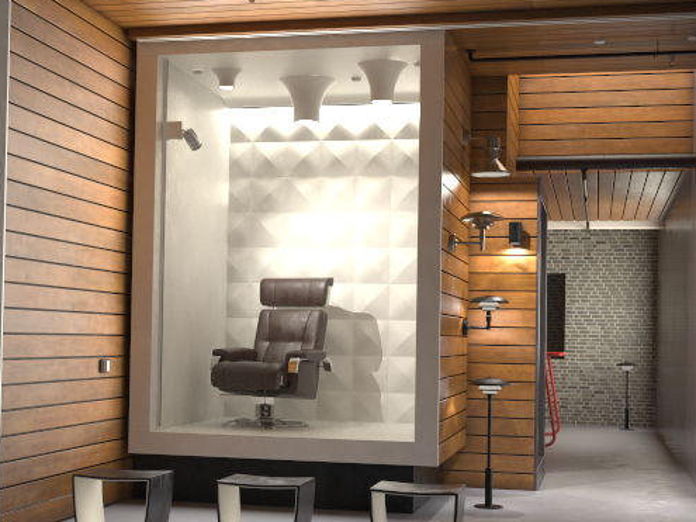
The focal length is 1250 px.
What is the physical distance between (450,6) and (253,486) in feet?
10.4

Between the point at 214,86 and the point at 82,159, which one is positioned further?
the point at 214,86

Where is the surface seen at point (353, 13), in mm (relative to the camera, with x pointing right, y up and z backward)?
(30, 1498, -7620)

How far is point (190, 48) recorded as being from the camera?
809cm

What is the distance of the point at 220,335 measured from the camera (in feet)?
31.1

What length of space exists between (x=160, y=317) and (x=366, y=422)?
1.95 metres

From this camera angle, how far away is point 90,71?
7493 mm

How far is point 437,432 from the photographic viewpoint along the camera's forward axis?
7.62 metres

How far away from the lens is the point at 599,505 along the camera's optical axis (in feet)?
27.7

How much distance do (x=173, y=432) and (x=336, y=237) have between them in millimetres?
2281

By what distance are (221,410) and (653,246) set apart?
29.2ft

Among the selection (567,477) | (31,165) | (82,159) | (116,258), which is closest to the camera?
(31,165)

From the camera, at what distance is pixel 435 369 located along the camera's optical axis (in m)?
7.64

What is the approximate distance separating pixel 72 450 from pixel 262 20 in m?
2.89

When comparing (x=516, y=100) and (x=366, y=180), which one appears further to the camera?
(x=516, y=100)

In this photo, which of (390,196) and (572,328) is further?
(572,328)

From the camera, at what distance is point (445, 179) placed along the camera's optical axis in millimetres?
7874

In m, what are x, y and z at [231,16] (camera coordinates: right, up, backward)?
(-0.72, 1.51, -7.70)

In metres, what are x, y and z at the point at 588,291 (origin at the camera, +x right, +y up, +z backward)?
(3.21, -0.42, -16.90)

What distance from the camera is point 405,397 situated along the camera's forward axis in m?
9.36

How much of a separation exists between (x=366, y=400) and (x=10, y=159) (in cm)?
385

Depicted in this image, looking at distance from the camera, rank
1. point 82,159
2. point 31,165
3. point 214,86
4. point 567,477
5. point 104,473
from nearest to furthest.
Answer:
point 104,473
point 31,165
point 82,159
point 214,86
point 567,477

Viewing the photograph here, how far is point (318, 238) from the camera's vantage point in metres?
9.57
